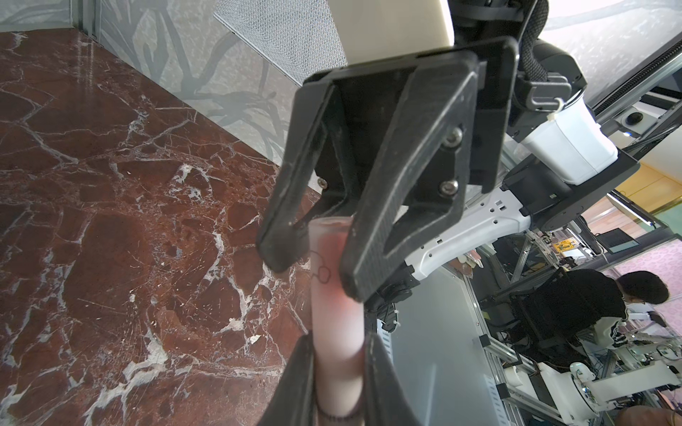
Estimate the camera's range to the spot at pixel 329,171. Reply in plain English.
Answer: The depth of the spot at pixel 329,171 is 0.128 meters.
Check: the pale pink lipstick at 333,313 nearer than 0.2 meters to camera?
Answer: yes
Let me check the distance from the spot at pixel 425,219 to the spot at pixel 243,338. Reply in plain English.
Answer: The Euclidean distance from the spot at pixel 425,219 to the spot at pixel 243,338 measures 0.339 meters.
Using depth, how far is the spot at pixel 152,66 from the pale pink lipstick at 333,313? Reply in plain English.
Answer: The Euclidean distance from the spot at pixel 152,66 to the pale pink lipstick at 333,313 measures 0.775 meters.
